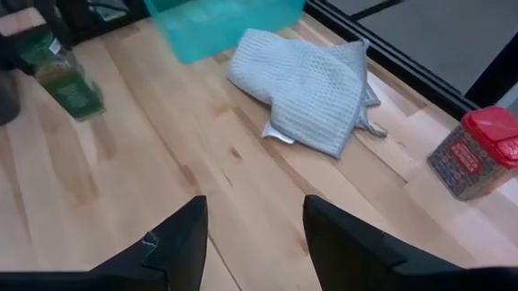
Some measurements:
The gripper should back off from the red boxy container at column 475, row 161; which way should it move sideways? -> left
jaws left of the red lid? Answer yes or no. -> yes
